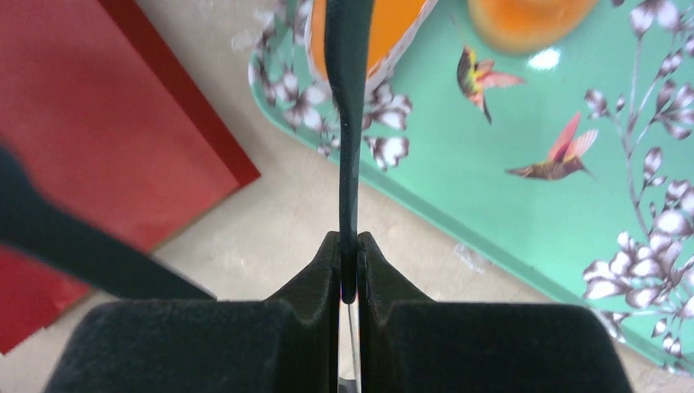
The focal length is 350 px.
Out of the spot at pixel x=502, y=78 and the spot at pixel x=204, y=355, closest to the camera is the spot at pixel x=204, y=355.
The spot at pixel x=669, y=83 has a depth from the camera of twenty-six centimetres.
Checking the spot at pixel x=312, y=292 against the spot at pixel x=664, y=87, the farther from the camera turns out to be the spot at pixel x=664, y=87.
The spot at pixel x=181, y=233 sits twenty-nine centimetres from the camera.
The spot at pixel x=502, y=78 lies at a distance from the spot at pixel x=259, y=41 of about eighteen centimetres.
The camera is separated from the spot at pixel x=259, y=41 by twenty-five centimetres.
